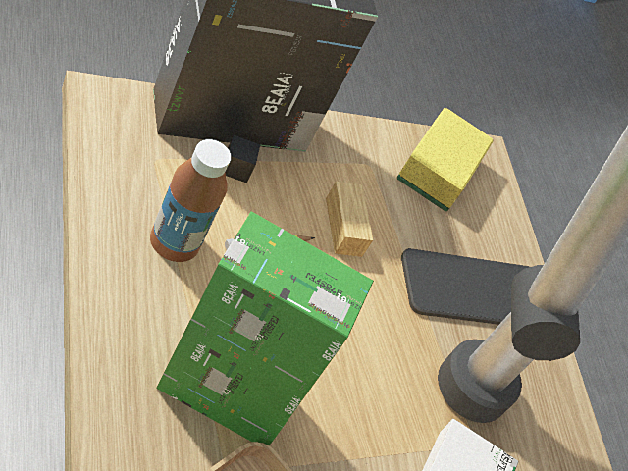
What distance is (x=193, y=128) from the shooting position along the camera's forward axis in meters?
1.028

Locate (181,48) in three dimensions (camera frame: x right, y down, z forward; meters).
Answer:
(-0.123, -0.173, 0.968)

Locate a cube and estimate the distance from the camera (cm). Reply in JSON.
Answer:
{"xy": [241, 158], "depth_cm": 100.9}

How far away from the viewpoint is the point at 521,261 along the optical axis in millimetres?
1105

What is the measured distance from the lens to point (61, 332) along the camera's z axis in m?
1.731

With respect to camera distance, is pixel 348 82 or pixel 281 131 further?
pixel 348 82

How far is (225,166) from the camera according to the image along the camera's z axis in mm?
863

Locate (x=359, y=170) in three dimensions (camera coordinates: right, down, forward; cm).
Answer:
(4.8, -6.9, 110.0)

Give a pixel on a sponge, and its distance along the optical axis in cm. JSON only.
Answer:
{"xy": [444, 159], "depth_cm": 109.7}

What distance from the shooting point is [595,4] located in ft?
9.745

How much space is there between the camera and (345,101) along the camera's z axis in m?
2.334

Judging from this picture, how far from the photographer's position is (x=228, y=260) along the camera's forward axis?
2.399 ft

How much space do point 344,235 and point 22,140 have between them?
3.663ft

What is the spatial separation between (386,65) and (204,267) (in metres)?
1.596

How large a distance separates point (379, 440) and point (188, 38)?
0.395 meters

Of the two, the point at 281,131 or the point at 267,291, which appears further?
the point at 281,131

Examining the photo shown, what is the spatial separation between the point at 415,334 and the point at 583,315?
1294 millimetres

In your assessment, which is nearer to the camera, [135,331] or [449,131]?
[135,331]

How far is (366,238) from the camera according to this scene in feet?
3.298
